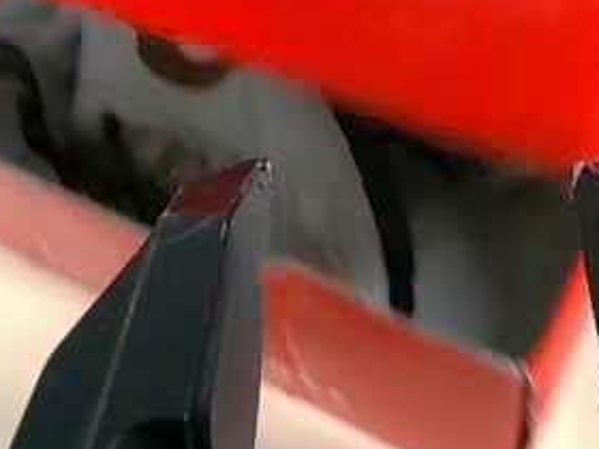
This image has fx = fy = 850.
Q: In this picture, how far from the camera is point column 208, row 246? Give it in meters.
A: Somewhere near 0.079 meters.
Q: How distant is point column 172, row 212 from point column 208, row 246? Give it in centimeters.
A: 1.4 centimeters
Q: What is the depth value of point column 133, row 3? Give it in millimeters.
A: Close to 126 millimeters.
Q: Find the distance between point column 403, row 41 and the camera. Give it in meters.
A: The depth is 0.105 meters.
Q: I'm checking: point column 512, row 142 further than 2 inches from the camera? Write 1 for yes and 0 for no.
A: 1
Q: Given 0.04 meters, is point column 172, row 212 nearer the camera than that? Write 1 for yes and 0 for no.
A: 0
